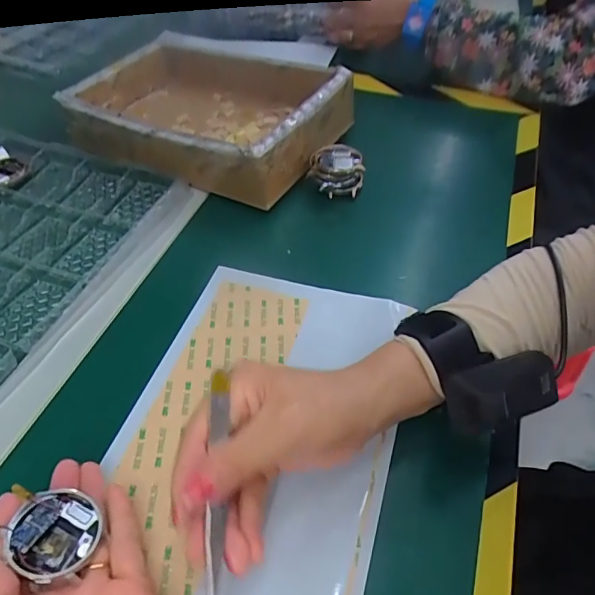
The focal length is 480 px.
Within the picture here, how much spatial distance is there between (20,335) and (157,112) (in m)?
0.31

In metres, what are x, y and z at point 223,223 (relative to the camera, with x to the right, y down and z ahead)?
(-0.075, -0.075, 0.487)

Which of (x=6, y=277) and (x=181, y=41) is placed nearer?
(x=6, y=277)

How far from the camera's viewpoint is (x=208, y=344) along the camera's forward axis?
0.35 m

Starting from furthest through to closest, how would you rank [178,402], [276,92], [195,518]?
[276,92]
[178,402]
[195,518]

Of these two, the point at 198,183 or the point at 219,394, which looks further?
the point at 198,183

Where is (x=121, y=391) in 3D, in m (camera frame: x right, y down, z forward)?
(-0.144, 0.077, 0.391)

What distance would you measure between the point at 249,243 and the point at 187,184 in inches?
3.34

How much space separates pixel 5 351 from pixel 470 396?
1.042 feet

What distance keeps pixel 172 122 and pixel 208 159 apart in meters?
0.15

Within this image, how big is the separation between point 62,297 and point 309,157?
0.26m

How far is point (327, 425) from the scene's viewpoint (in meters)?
0.24

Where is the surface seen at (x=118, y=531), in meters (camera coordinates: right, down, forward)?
(-0.095, 0.124, 0.253)

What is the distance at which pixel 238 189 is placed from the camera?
0.44 meters

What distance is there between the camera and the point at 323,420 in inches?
9.45

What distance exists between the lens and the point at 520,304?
303 mm

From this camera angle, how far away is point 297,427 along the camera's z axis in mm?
235

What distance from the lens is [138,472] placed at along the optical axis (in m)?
0.29

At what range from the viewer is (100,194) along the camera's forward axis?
47.2 centimetres

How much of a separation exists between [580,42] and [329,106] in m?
0.32

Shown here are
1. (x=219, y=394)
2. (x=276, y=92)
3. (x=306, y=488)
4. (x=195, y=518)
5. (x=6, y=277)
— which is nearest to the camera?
(x=195, y=518)

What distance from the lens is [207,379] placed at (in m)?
0.34

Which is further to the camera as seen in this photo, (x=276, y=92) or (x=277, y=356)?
(x=276, y=92)
